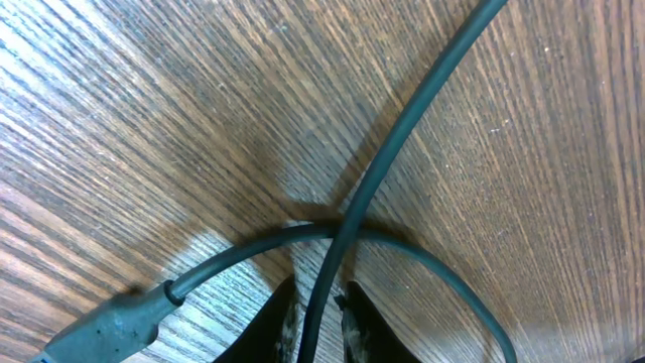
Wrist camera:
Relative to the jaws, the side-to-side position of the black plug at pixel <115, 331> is 2 inches left.
